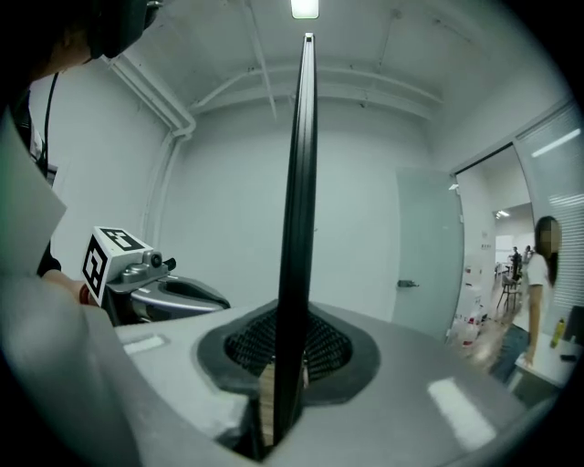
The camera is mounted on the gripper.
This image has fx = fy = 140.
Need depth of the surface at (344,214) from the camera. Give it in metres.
1.37m or so.
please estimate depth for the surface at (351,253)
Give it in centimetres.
About 132cm from the camera.
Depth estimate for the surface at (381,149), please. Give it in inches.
Somewhere near 55in.
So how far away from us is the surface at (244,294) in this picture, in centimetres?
Depth: 138cm.
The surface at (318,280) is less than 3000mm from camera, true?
Yes.
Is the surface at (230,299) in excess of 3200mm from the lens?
No.
